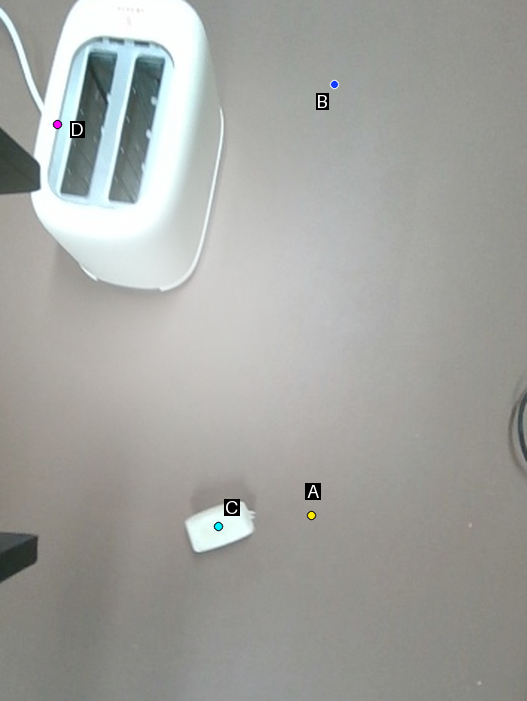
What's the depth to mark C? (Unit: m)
0.548 m
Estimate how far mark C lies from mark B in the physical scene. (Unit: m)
0.491 m
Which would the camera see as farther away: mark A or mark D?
mark A
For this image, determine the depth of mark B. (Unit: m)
0.664 m
